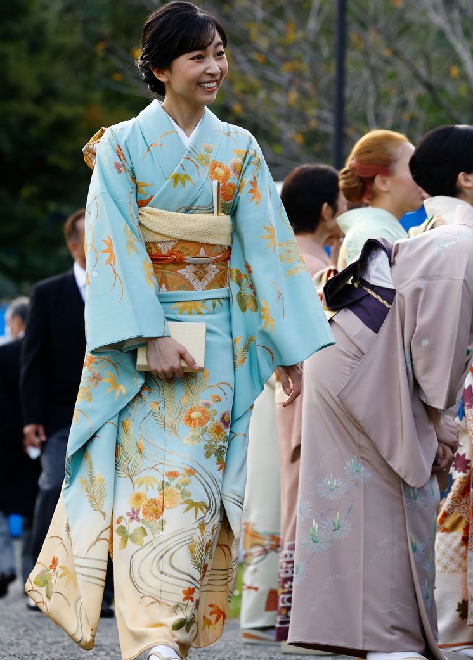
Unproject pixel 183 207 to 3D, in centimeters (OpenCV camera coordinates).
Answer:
(-17, -39, 760)

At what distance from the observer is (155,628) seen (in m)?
6.99

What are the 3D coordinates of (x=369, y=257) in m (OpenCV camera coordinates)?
(0.46, -0.25, 8.23)

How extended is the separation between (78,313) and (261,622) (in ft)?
9.83

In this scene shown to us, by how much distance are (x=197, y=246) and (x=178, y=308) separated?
209 mm

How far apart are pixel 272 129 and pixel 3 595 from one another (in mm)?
9316

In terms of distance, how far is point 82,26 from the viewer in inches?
2007

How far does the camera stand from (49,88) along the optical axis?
50.2 metres

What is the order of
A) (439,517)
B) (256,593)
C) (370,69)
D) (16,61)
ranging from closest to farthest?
(439,517) → (256,593) → (370,69) → (16,61)

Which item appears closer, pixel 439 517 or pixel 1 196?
pixel 439 517

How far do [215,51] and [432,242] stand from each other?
96 centimetres

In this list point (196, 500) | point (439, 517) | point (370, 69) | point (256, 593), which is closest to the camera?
point (196, 500)

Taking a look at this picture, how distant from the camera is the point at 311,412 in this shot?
8.31 m

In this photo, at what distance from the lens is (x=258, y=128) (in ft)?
99.2

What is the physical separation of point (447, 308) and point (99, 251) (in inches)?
45.7

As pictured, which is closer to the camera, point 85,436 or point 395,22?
point 85,436

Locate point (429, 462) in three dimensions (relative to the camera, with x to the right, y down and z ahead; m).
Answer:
(0.64, 0.44, 7.90)

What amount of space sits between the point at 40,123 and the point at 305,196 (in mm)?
39633

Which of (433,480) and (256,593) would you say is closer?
(433,480)

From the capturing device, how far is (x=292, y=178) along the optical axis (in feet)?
35.7

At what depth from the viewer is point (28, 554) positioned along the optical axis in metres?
15.9

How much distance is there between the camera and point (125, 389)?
7.46 meters

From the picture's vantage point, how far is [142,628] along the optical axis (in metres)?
6.99
